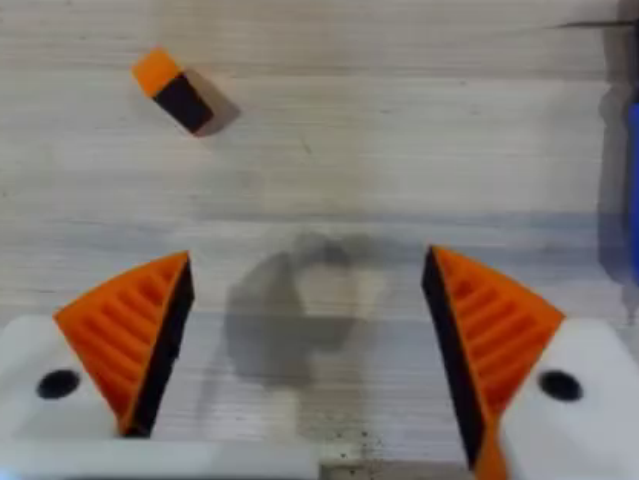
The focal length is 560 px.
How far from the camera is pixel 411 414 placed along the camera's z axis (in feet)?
1.100

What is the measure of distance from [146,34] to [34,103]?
0.082 m

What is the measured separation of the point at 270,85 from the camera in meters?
0.341

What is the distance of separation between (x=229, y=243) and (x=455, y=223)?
136mm

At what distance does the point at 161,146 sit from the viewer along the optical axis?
1.117 feet

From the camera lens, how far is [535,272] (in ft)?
1.106

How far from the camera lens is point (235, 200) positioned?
1.113 feet

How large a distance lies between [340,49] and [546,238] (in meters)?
0.166

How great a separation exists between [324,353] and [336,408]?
0.110ft

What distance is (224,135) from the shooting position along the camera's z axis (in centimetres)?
34.0

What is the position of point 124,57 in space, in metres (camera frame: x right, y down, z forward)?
(-0.121, -0.114, 0.342)

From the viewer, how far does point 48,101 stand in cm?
34.2

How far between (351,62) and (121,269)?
189mm

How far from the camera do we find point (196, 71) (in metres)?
0.342

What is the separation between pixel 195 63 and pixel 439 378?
9.47 inches

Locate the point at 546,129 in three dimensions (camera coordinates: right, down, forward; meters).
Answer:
(0.134, -0.066, 0.339)

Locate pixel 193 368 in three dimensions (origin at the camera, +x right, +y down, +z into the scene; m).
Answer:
(-0.076, 0.078, 0.336)

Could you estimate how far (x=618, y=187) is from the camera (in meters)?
0.338
